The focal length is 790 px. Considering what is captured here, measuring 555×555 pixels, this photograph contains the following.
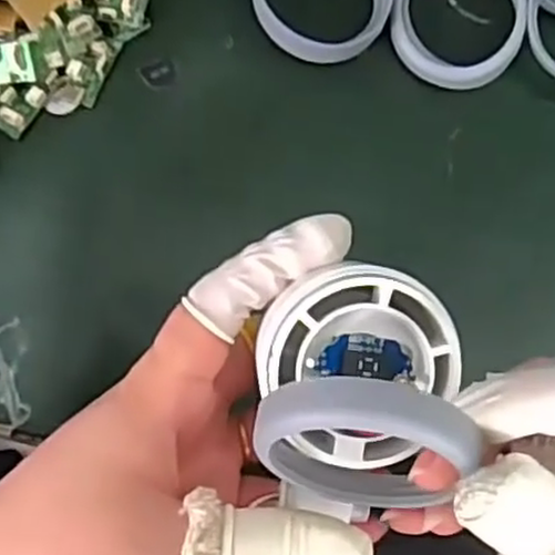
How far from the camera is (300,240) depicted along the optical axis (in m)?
0.240

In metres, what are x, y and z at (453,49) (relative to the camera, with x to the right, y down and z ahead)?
(0.081, -0.103, 0.371)

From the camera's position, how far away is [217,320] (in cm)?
23.7

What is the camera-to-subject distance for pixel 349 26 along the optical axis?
1.185ft

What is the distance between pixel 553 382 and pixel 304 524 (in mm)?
78

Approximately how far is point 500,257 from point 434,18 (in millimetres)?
113

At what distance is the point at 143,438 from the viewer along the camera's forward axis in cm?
22.2

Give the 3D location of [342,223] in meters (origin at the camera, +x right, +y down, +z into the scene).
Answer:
(0.021, -0.016, 0.247)

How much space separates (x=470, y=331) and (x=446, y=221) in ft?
0.167

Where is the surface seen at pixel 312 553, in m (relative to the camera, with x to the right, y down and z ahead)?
(0.010, 0.075, 0.207)

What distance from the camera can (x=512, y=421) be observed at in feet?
0.615

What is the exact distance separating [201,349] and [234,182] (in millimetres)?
136

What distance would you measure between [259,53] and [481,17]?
0.345ft

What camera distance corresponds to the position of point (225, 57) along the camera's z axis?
35.4 cm

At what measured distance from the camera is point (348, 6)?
1.192 feet

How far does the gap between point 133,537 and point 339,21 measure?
0.245 m

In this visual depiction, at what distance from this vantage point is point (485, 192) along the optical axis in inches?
14.06

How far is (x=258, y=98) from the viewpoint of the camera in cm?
35.6
